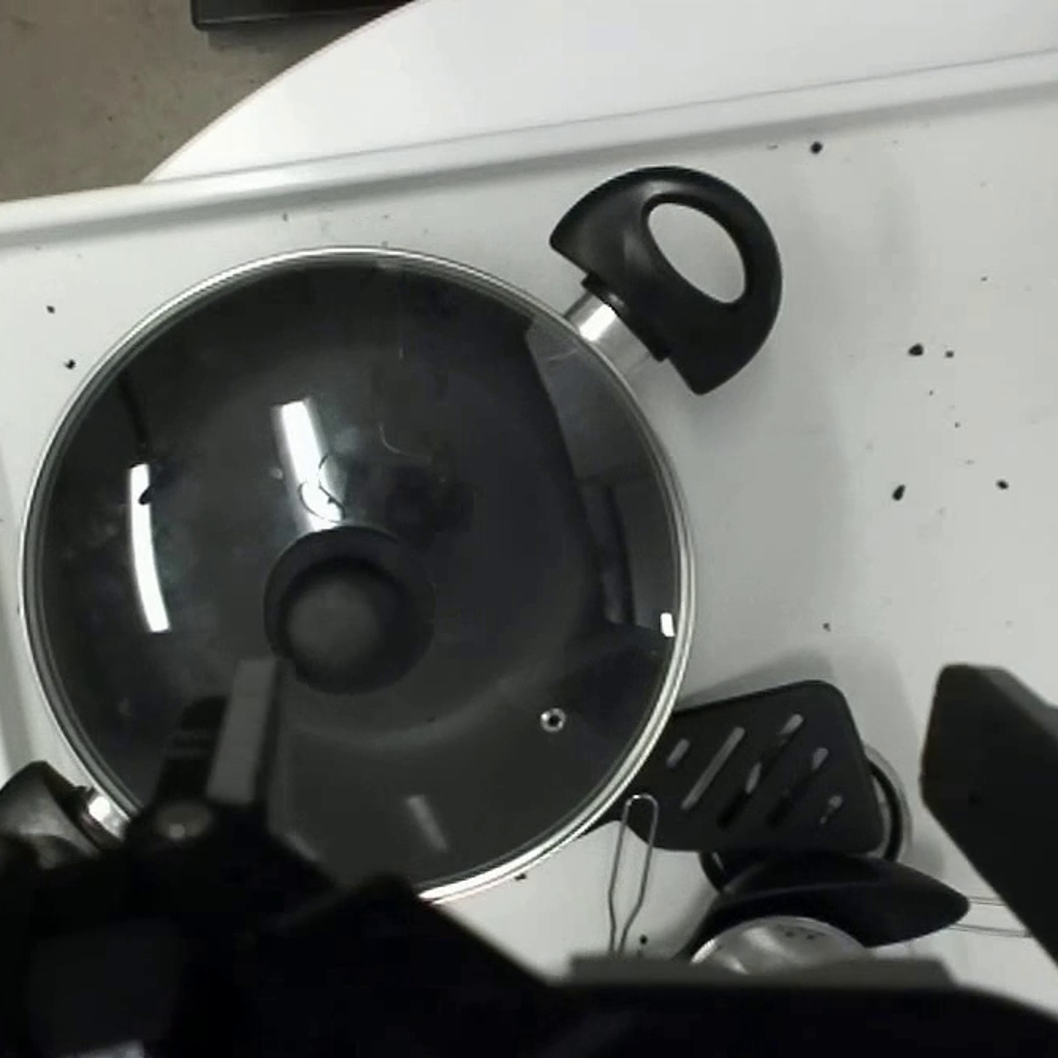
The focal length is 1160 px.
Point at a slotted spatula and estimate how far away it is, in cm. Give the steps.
Location: (781, 770)
Opposite edges: (627, 811), (874, 760)
Apparent span = sqrt((874 - 627)^2 + (811 - 760)^2) = 252 px
True span: about 10.9 cm
Distance from the camera = focal length * true span / apparent span = 1160 * 10.9 / 252 = 50.2 cm
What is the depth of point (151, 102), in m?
1.187
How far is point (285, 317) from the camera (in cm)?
46.7
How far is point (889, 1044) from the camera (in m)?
0.091
